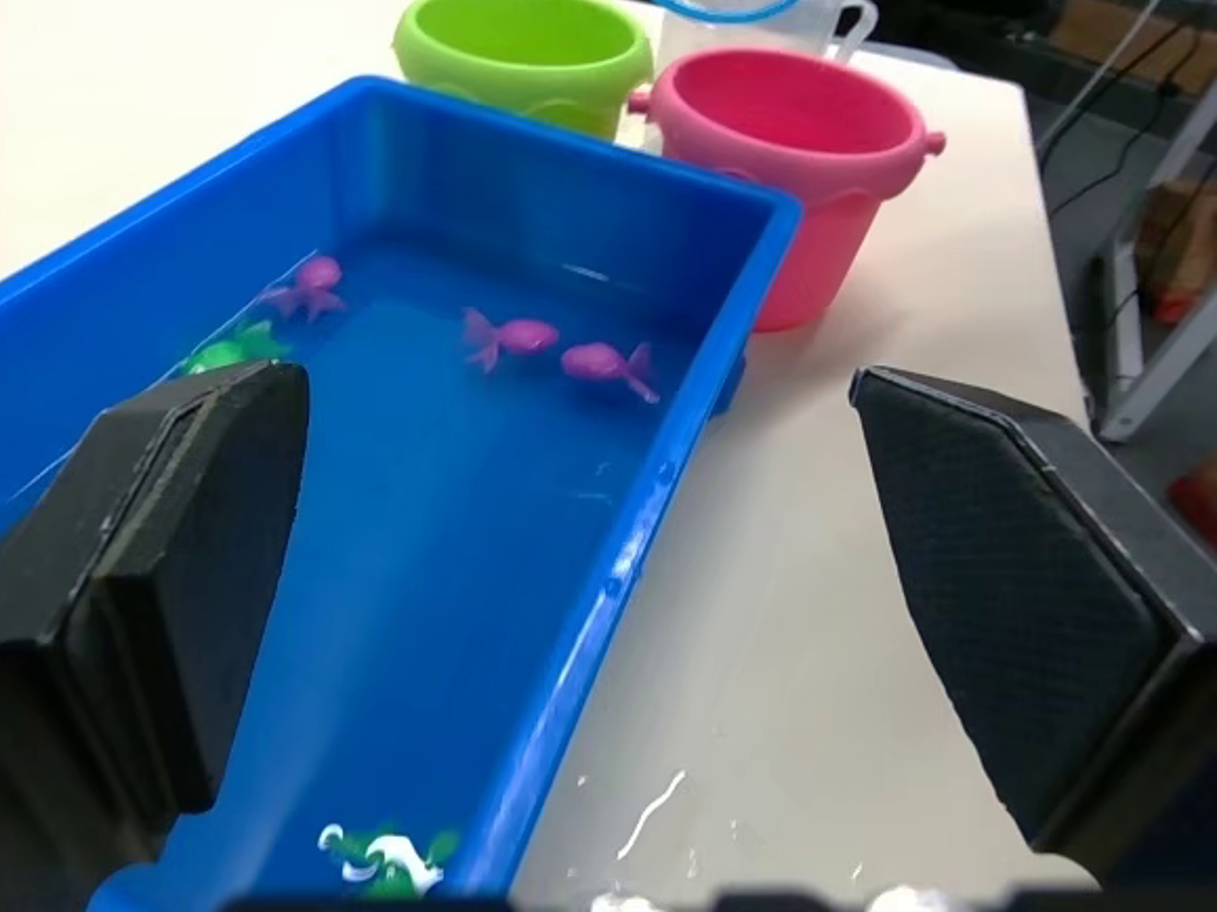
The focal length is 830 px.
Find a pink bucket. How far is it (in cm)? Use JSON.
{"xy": [803, 125], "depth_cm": 38.5}
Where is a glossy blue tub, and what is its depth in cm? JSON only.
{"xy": [482, 511], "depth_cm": 26.8}
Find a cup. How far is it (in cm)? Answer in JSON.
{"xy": [551, 38], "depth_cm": 41.9}
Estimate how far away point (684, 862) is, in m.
0.204
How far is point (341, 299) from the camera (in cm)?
34.1
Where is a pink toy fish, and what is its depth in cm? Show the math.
Location: (518, 335)
Opposite edges: (465, 338), (539, 351)
Apparent size = sqrt((539 - 465)**2 + (351 - 338)**2) = 75 px
Real size ~ 3.1 cm
Depth = focal length * real size / apparent size = 830 * 3.1 / 75 = 34.3 cm
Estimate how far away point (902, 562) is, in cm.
9.1
